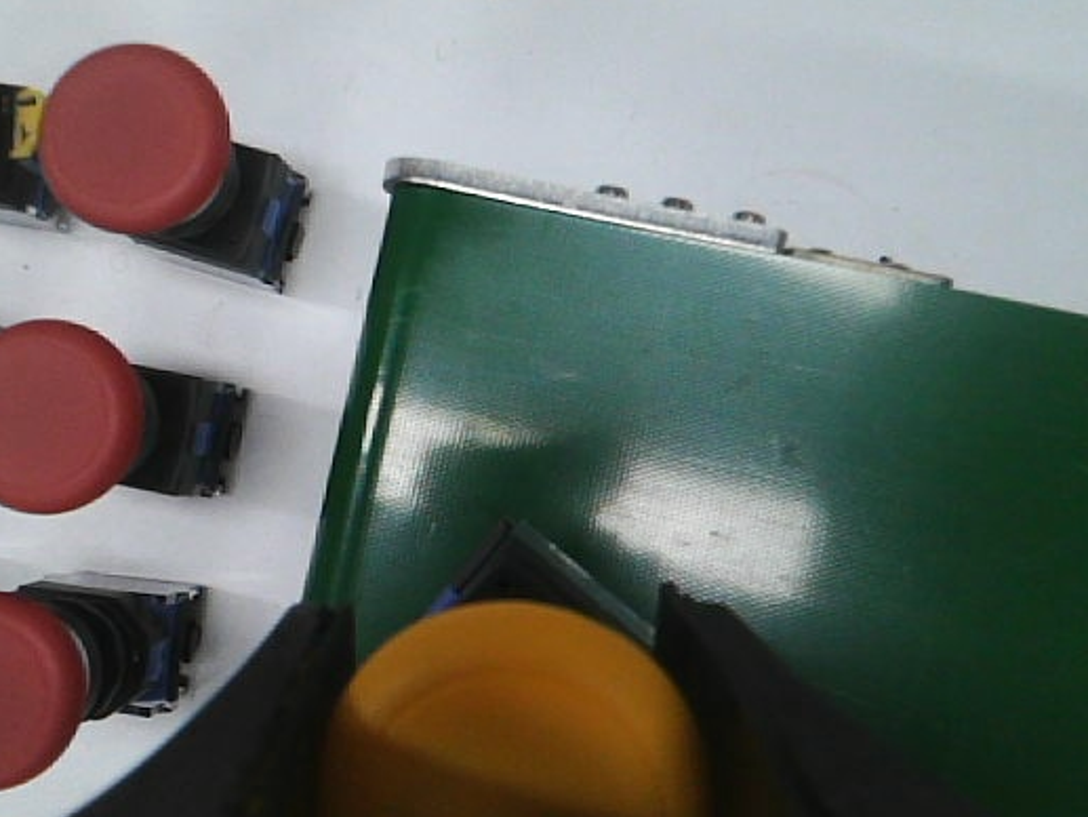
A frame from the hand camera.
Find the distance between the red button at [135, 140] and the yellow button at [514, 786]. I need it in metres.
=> In the real scene, the red button at [135, 140] and the yellow button at [514, 786] are separated by 0.156 m, point to point.
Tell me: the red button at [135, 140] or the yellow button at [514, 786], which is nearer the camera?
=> Of the red button at [135, 140] and the yellow button at [514, 786], the one in front from the camera's view is the yellow button.
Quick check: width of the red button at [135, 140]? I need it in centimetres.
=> The estimated width of the red button at [135, 140] is 3.6 cm.
